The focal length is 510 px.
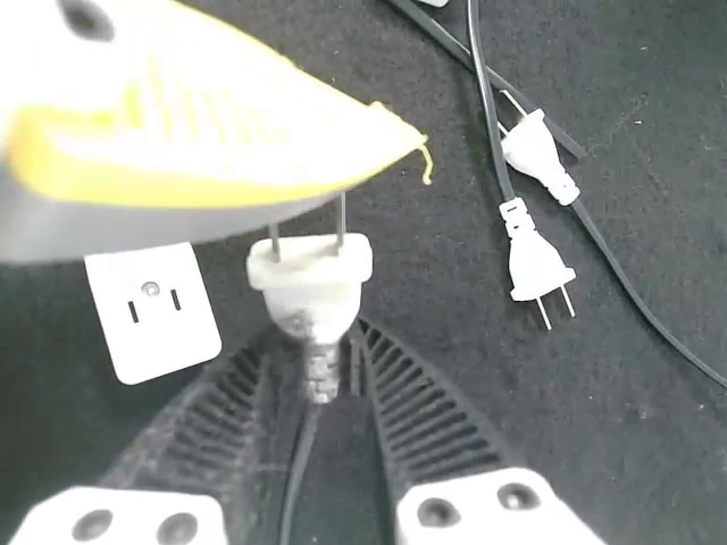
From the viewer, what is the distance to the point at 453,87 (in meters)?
0.207

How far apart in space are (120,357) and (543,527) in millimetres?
126

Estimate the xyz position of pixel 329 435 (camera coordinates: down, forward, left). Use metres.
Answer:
(0.059, 0.178, 0.010)

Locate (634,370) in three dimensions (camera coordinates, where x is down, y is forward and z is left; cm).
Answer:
(4.5, 21.9, -11.7)

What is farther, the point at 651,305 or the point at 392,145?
the point at 651,305

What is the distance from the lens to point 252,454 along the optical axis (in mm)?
89

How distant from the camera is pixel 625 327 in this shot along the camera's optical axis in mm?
220

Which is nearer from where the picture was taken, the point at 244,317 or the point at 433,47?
the point at 244,317

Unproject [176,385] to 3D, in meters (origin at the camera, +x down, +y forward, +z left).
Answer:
(0.038, 0.165, 0.058)

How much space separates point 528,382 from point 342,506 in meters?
0.085

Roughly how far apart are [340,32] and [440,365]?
0.428 feet

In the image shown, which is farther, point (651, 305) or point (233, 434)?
point (651, 305)

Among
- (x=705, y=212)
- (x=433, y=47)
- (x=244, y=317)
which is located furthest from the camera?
(x=705, y=212)

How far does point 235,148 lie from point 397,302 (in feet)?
0.459

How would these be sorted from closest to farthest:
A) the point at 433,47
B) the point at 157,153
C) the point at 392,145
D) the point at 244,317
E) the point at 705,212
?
the point at 157,153 → the point at 392,145 → the point at 244,317 → the point at 433,47 → the point at 705,212

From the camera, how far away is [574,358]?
21.1 cm

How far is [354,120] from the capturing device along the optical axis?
0.261ft

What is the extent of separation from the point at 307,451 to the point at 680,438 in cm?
16.4

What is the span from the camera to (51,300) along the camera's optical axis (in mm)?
157

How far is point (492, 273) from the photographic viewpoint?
0.204 metres

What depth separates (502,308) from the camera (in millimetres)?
203

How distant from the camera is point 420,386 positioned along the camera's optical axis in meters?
0.105

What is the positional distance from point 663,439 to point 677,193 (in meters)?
0.110
